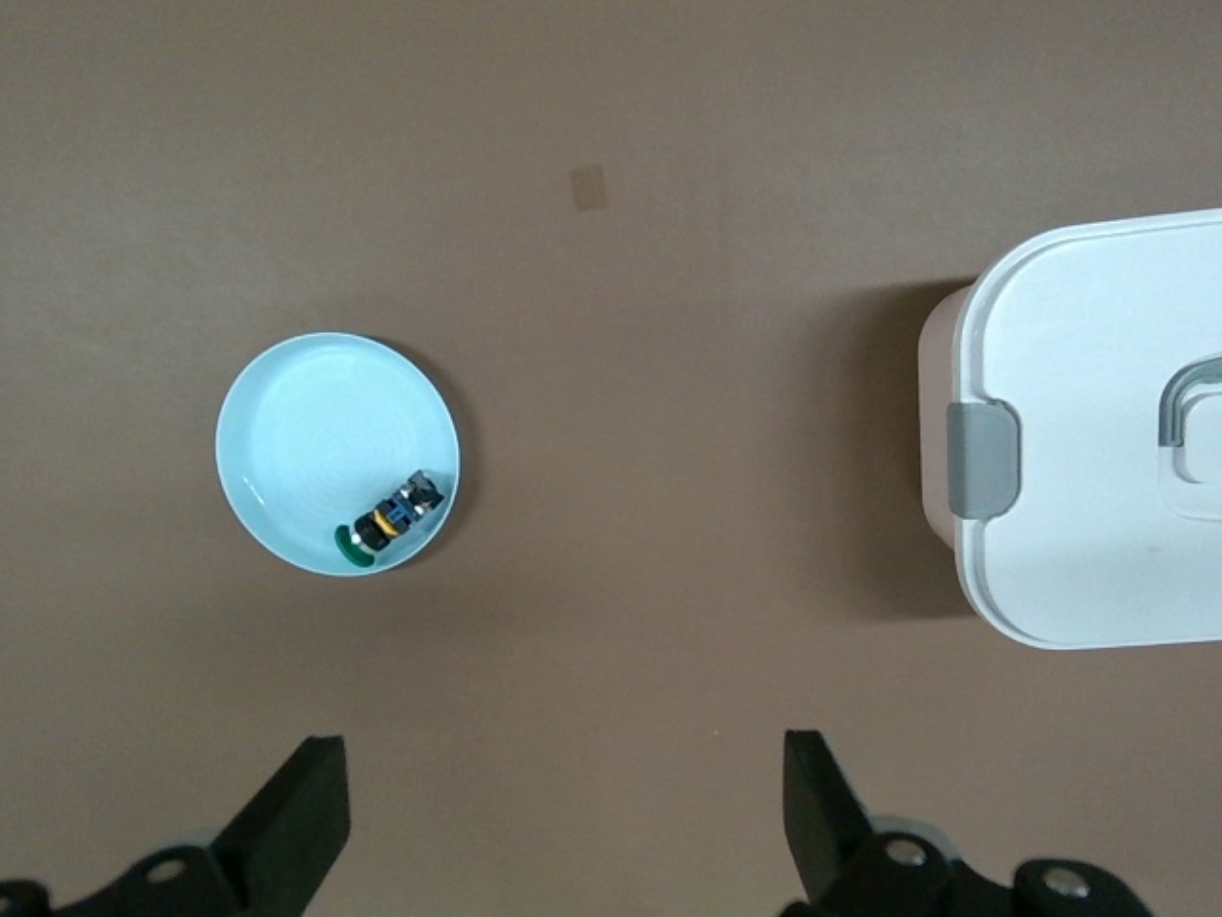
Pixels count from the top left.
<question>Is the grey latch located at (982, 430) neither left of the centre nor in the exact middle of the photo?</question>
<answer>yes</answer>
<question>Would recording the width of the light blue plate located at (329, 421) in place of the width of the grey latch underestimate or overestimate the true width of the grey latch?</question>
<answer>overestimate</answer>
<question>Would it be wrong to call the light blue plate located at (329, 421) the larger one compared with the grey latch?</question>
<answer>no</answer>
